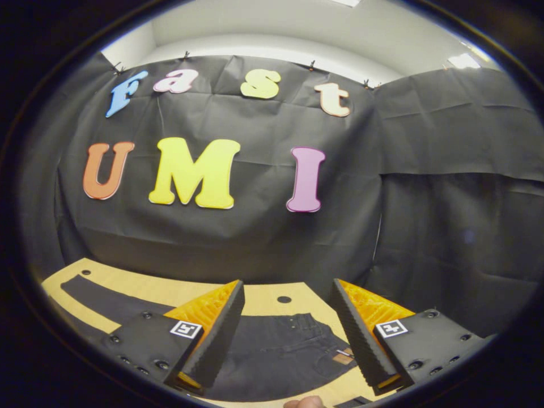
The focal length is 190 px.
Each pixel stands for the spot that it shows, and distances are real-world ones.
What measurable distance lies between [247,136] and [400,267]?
3.119 ft

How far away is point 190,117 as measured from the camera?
599mm

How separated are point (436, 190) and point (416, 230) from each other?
222 mm

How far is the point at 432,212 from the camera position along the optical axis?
532 mm

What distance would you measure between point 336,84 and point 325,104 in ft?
0.682

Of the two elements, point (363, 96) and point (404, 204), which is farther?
point (363, 96)

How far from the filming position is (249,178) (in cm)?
65.5

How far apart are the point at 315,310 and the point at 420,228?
583 mm

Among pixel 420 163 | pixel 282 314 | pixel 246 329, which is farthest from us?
pixel 420 163

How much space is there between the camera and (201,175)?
615 millimetres

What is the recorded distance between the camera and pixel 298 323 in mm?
373

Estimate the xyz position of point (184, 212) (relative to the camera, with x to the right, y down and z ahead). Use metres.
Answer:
(-0.321, 0.032, 0.607)

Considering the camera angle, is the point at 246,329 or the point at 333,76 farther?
the point at 333,76

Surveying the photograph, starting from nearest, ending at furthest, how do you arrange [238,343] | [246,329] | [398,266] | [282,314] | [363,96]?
1. [238,343]
2. [246,329]
3. [282,314]
4. [398,266]
5. [363,96]

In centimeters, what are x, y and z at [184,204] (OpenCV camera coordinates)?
(-32.0, 0.2, 60.6)

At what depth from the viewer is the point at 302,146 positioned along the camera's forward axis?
2.282 ft

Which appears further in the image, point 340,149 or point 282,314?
point 340,149

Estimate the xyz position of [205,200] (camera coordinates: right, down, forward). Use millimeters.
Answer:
(-240, -14, 621)

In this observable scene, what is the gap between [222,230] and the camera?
634 mm

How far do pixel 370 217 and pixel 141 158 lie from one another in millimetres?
1046

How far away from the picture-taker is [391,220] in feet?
2.371

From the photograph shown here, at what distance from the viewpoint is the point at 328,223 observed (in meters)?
0.748

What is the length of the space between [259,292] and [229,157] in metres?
0.578
